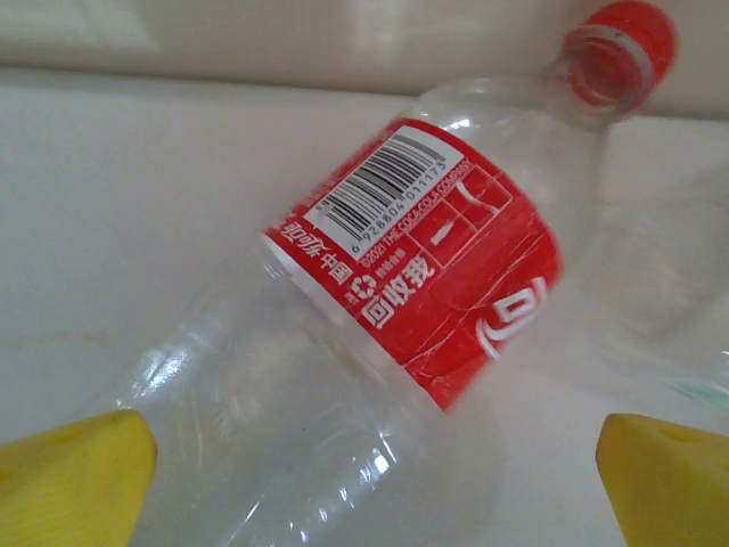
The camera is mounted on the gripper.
fingertips to the bottle seen at (376,341), full move in tool frame pls
Right by 0.0 inches; up by 0.9 inches; forward by 0.1 inches.
